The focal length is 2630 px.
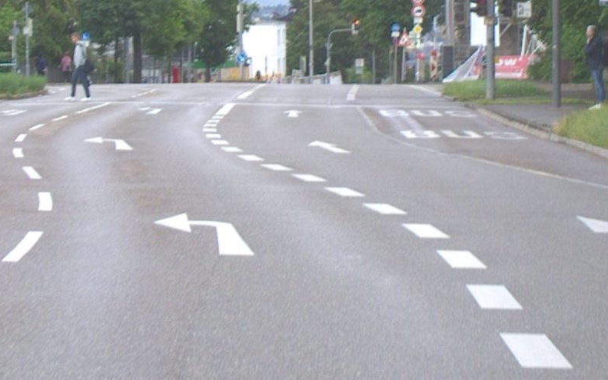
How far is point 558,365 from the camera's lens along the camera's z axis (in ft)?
44.7

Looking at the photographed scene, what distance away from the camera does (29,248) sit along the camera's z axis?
20.2m

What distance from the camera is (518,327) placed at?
50.6 ft

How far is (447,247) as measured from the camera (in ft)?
69.6

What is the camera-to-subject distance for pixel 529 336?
1509 cm

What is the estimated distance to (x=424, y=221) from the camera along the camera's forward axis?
24.5 m

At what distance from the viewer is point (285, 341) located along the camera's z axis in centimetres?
1456

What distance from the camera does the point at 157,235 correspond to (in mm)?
22134

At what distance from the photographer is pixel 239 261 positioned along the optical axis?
19.5m
